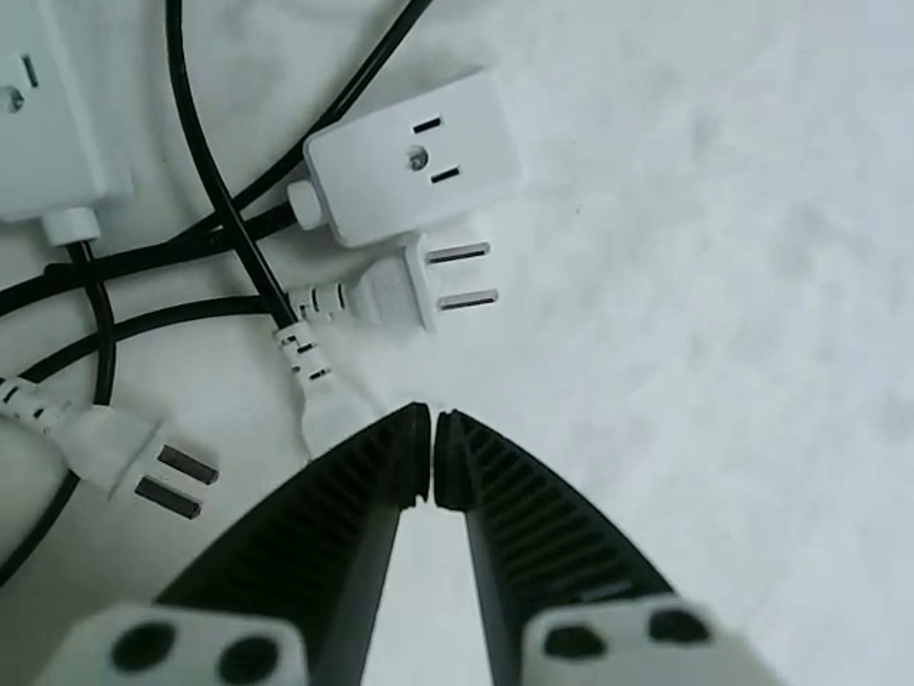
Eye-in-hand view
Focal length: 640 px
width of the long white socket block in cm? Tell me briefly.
It measures about 2.8 centimetres.

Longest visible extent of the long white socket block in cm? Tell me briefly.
I'd guess 5.4 centimetres.

